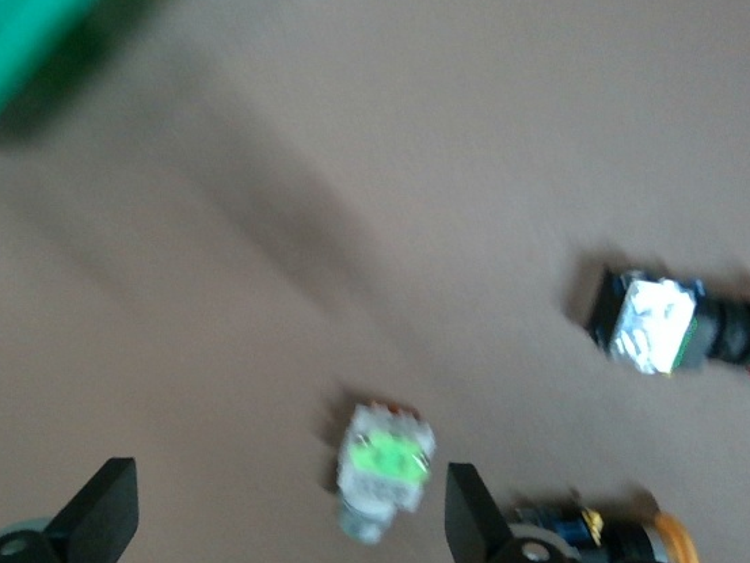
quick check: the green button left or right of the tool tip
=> Right
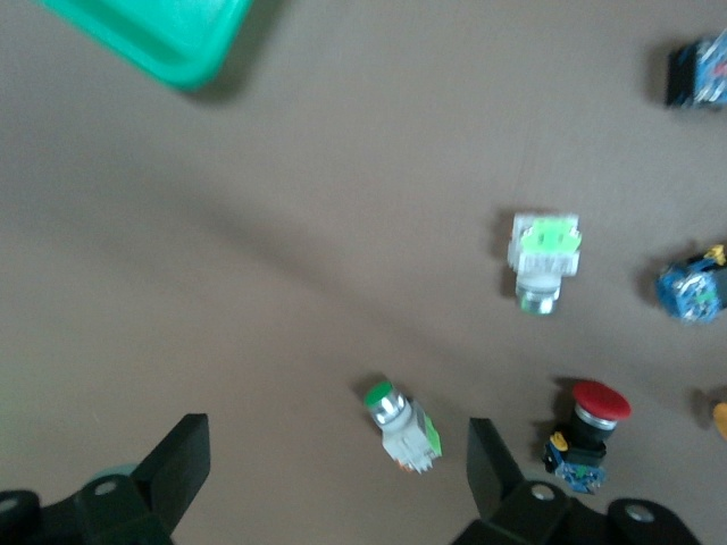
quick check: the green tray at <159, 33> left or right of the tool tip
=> Left
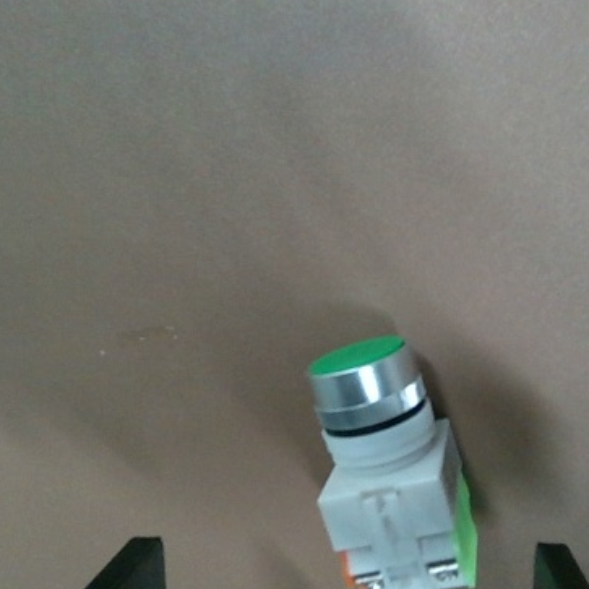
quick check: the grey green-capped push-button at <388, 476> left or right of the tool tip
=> Right
